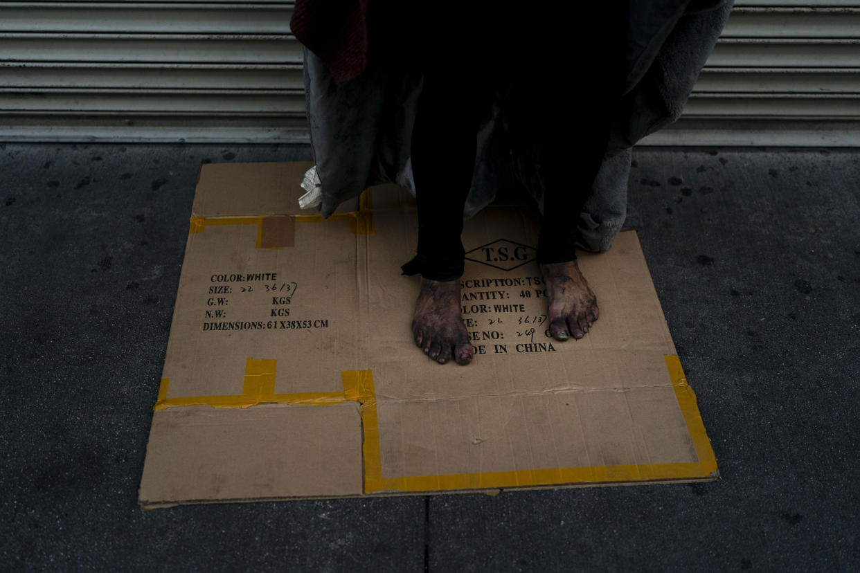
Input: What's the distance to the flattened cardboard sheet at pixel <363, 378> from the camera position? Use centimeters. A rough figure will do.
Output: 166 centimeters.
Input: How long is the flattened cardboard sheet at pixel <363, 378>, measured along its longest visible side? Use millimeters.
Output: 1000 millimeters.
